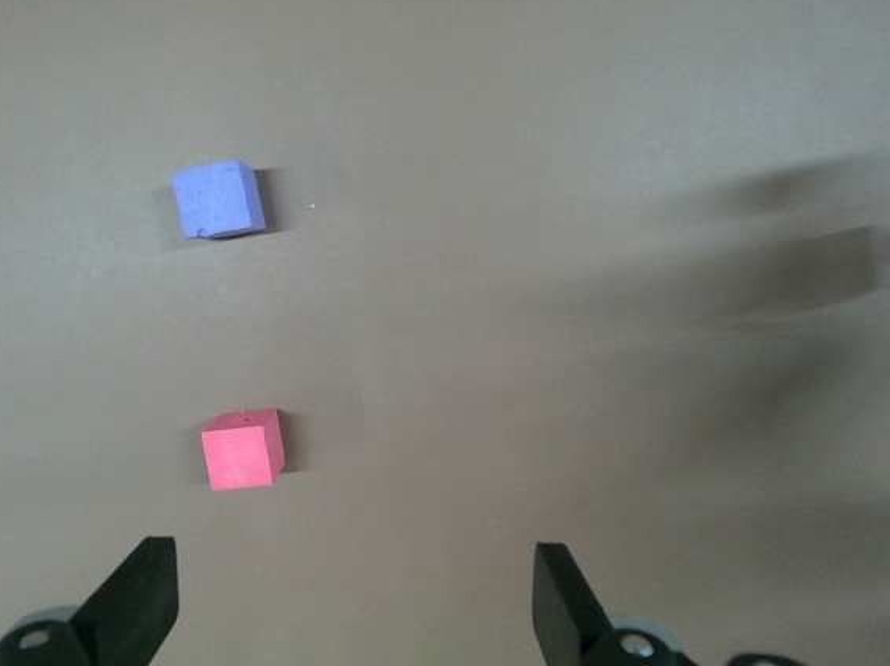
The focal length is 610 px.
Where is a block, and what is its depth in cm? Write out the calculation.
Location: (244, 454)
Endpoints: (205, 454), (281, 445)
Size in pixels = √((281 - 205)² + (454 - 445)²) = 77 px
True size ≈ 7.2 cm
Distance = focal length × true size / size in pixels = 610 × 7.2 / 77 = 57.0 cm
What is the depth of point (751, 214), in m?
0.583
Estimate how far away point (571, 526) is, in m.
0.636
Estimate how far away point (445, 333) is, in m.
0.606
